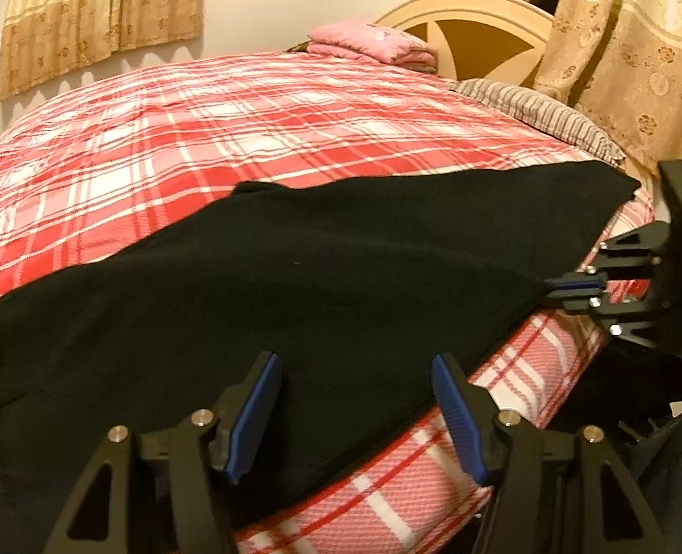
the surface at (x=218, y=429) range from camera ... 7.2 cm.
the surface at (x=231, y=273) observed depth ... 13.9 cm.
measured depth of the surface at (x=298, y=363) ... 12.9 cm.
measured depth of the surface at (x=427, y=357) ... 14.2 cm.
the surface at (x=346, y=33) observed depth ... 104.7 cm.
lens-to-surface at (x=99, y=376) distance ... 9.8 cm.
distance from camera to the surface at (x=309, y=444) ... 10.8 cm.
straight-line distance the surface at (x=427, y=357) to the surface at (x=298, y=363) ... 6.2 cm.
